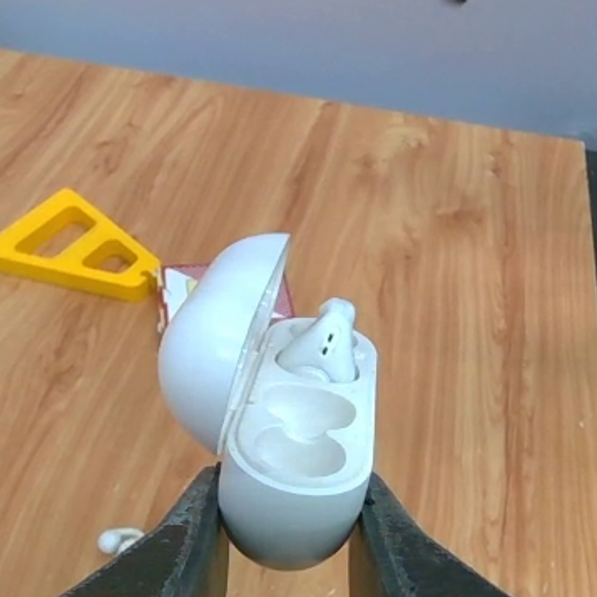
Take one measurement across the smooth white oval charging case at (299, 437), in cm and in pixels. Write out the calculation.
Real size ~ 5.4 cm
Opposite edges: (215, 259), (347, 536)
Size in the image = sqrt((347 - 215)**2 + (536 - 259)**2) = 307 px
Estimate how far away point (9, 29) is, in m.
0.804
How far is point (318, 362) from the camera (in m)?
0.131
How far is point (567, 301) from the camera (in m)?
0.558
